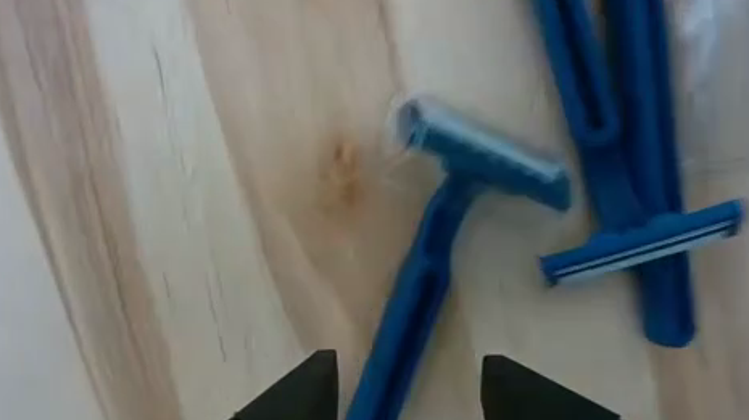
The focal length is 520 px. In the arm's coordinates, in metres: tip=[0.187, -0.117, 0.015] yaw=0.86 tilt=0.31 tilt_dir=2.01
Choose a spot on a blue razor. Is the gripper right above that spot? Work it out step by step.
Blue razor: pixel (432, 245)
Where the gripper would land: (402, 363)
Error right in the picture ≈ 0.006 m
Error up in the picture ≈ 0.026 m
Picture right, in the arm's axes = (cos(yaw), sin(yaw)) = (cos(0.86), sin(0.86)) = (0.652, 0.758)
Picture up, in the arm's axes = (-sin(yaw), cos(yaw)) = (-0.758, 0.652)
Move = error right × picture right + error up × picture up = 0.006 × (0.652, 0.758) + 0.026 × (-0.758, 0.652) = (-0.016, 0.021) m
New position = tip + move = (0.187, -0.117) + (-0.016, 0.021) = (0.171, -0.096) m
Distance to move = √((-0.016)² + 0.021²) = 0.026 m
Lined up (within 0.02 m)? 0.026 ≥ 0.02, so no
